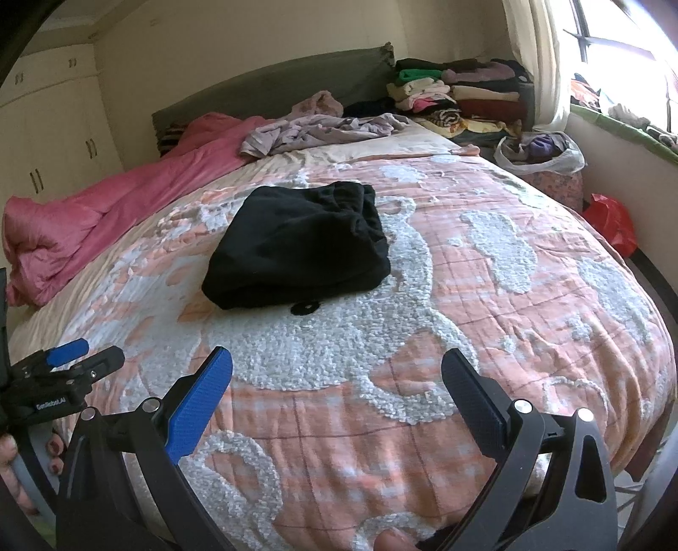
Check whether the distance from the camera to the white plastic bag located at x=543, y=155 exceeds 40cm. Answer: yes
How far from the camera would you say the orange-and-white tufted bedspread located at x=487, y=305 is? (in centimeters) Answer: 21.2cm
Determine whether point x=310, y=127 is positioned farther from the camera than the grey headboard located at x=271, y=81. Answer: no
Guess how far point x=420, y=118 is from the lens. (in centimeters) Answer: 137.4cm
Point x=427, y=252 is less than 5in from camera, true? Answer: no
